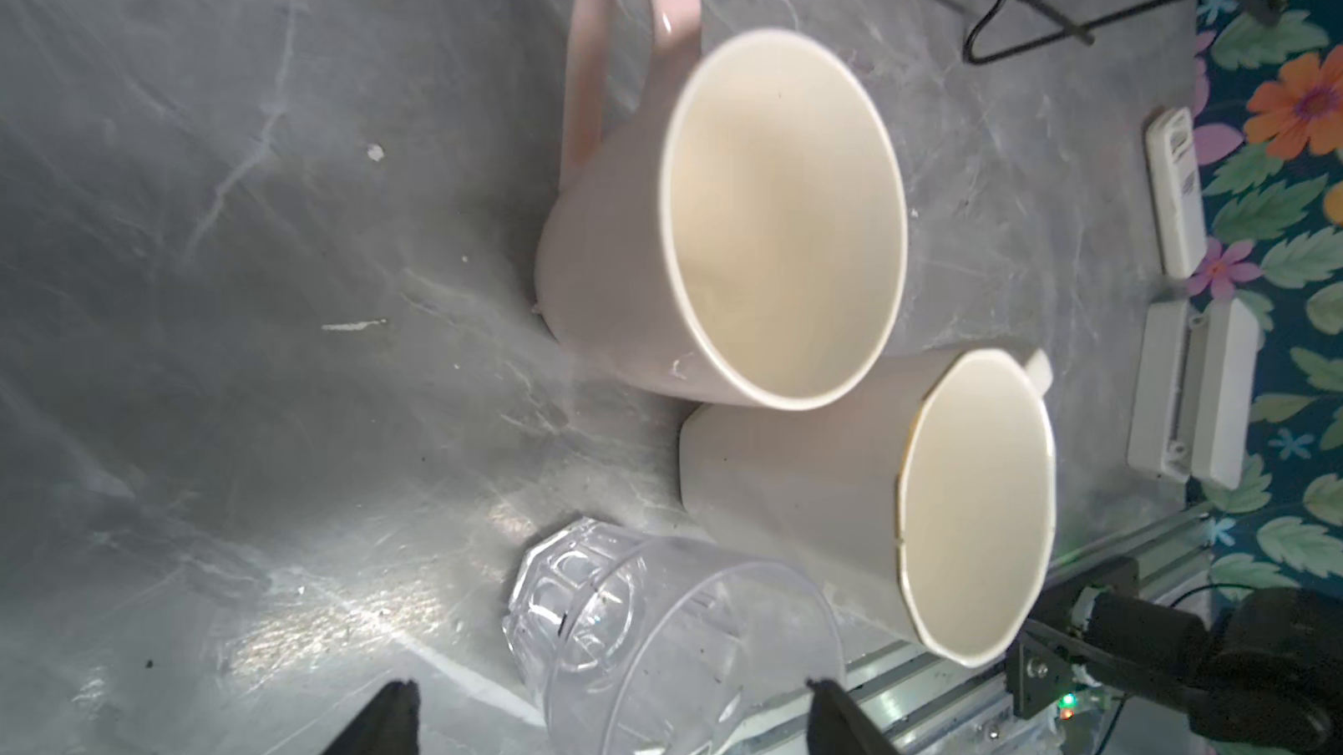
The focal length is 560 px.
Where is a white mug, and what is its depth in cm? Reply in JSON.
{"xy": [966, 496], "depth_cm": 19.4}
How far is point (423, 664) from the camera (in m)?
0.193
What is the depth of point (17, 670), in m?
0.142
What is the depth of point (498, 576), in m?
0.205
